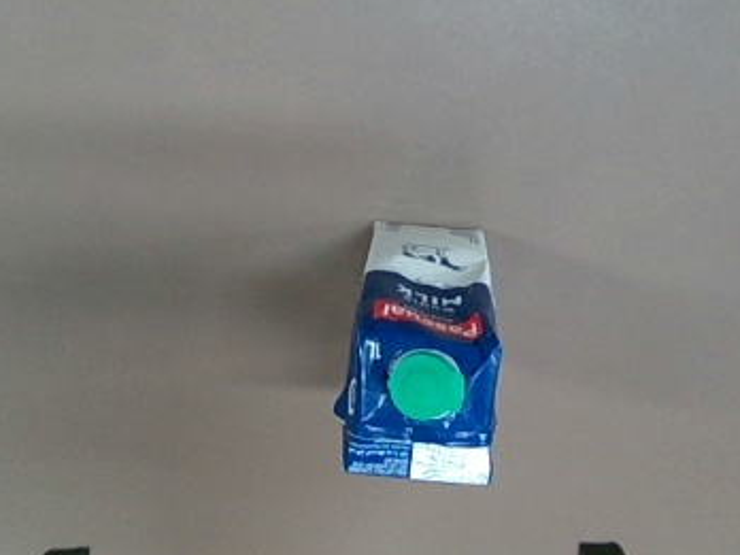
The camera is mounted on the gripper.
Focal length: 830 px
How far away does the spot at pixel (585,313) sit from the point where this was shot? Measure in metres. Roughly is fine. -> Somewhere near 0.58 metres.
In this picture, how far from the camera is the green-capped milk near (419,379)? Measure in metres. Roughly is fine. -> 0.38 metres from the camera.
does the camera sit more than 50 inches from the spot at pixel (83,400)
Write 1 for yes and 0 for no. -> 0
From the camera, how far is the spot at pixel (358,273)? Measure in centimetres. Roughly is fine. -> Roughly 58 centimetres.
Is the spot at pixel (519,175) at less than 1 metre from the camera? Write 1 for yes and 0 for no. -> 1
